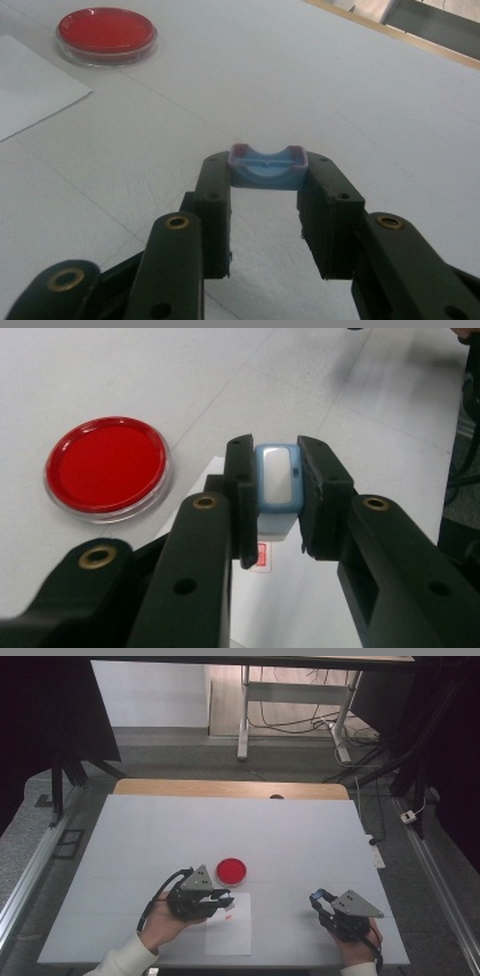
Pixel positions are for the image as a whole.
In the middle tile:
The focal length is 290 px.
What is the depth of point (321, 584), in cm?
17.5
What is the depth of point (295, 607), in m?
0.167
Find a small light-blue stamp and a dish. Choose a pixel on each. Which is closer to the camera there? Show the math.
Small light-blue stamp: pixel (278, 479), depth ~ 10.3 cm
Dish: pixel (106, 466), depth ~ 19.0 cm
Depths: 10.3 < 19.0
Answer: small light-blue stamp
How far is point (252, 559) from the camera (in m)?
0.094
